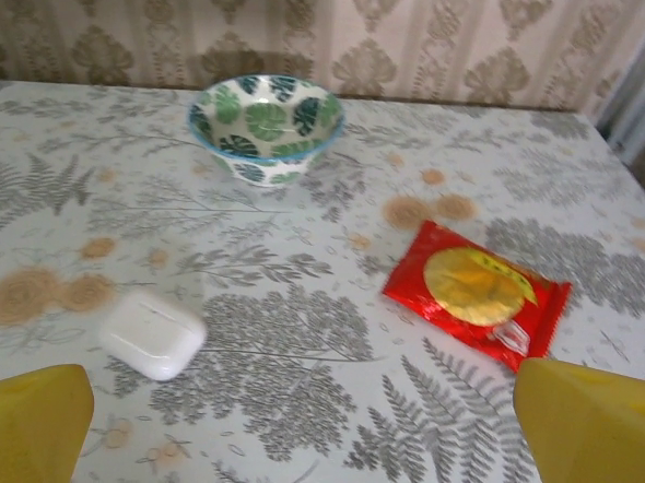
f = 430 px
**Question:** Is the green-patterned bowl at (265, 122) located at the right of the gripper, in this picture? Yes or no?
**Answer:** no

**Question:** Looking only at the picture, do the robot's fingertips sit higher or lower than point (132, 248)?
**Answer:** lower

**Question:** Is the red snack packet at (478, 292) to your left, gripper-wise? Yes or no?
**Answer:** no

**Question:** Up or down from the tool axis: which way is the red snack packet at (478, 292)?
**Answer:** down

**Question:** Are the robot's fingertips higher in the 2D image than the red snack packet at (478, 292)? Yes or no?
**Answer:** no

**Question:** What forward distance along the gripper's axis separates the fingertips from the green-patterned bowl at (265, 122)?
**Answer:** 31.9 cm

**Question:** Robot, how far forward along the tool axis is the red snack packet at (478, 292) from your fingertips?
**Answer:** 15.3 cm

